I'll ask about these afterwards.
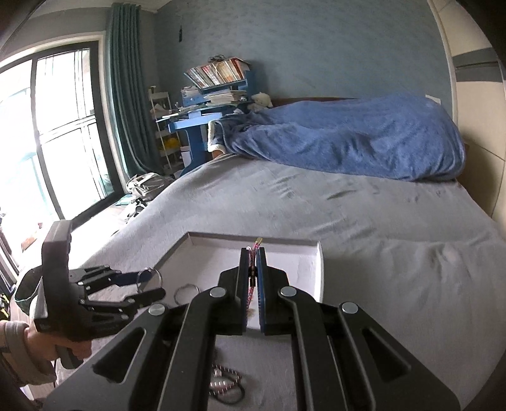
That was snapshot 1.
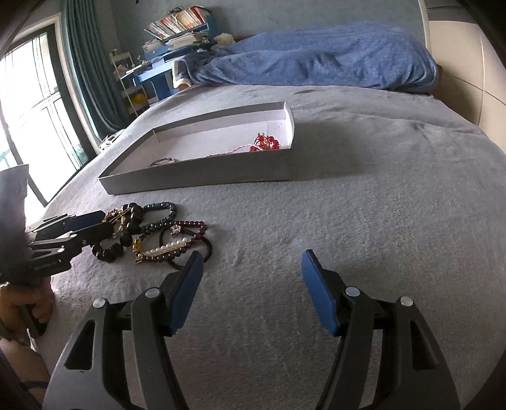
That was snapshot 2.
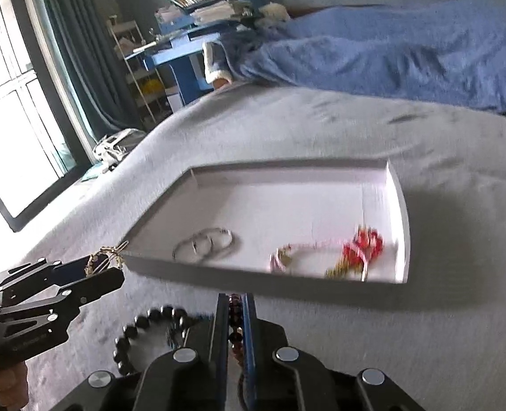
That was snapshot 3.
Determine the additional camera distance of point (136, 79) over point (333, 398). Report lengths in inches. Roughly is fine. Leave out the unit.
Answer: 74
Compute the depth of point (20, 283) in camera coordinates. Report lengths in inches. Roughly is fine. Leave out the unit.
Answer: 6
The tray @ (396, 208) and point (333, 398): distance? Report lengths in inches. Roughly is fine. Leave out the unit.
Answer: 10
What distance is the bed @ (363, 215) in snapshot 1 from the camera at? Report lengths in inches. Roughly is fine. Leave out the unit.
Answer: 18
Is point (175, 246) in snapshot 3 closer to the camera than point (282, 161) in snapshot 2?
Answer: no
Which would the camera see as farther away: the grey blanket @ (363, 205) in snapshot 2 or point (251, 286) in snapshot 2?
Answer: grey blanket @ (363, 205) in snapshot 2
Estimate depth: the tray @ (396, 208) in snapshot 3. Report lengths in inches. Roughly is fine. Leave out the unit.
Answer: 10
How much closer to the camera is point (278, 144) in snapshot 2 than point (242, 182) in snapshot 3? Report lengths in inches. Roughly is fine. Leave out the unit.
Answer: 6
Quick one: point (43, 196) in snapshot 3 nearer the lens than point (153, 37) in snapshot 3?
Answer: no
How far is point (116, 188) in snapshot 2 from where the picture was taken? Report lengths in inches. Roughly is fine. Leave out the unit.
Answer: 10
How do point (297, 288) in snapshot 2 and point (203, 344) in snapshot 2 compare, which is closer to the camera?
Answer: point (203, 344) in snapshot 2
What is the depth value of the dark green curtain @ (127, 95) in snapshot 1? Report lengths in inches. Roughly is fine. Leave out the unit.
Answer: 57
